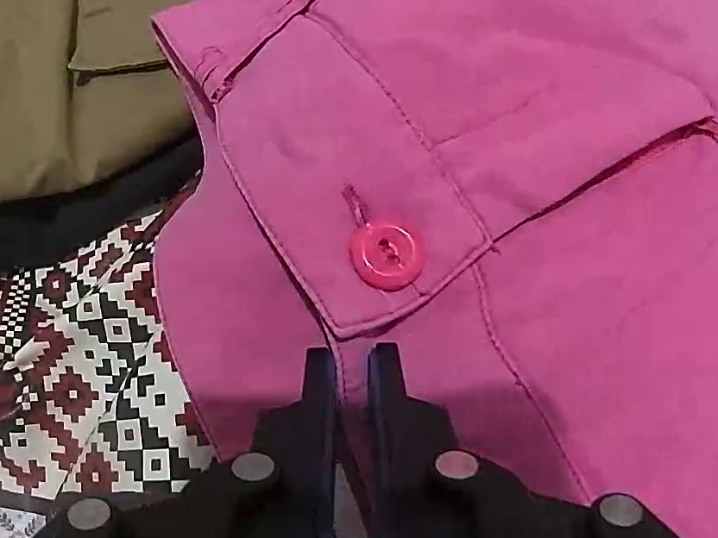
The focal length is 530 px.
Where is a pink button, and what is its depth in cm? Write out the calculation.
Pixel: (387, 257)
Edge pixels: (349, 256), (421, 256)
Size in the image = 421 - 349 = 72 px
Real size ≈ 1.4 cm
Distance = focal length × real size / size in the image = 530 × 1.4 / 72 = 10.3 cm
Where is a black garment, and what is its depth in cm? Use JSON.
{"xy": [18, 227], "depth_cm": 20.2}
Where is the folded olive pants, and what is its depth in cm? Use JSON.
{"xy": [1, 89], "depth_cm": 20.6}
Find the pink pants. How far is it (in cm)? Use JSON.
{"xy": [605, 89], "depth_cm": 12.3}
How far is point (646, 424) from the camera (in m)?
0.089
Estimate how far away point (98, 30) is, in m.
0.218
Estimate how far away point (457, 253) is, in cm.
10.7
